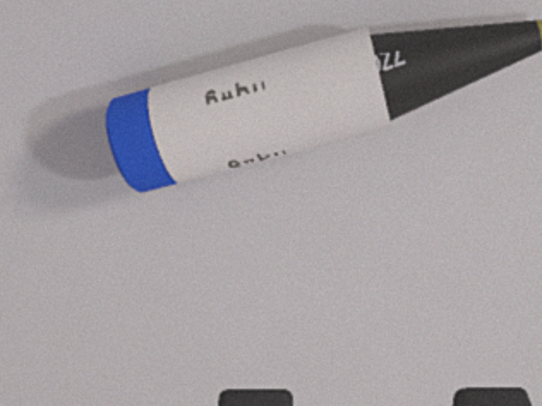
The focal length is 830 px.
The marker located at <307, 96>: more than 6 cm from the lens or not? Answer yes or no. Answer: yes
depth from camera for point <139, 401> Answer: 20.3 cm
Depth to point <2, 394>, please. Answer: 20.3 cm
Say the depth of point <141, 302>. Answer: 18.9 cm
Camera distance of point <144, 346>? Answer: 19.5 cm
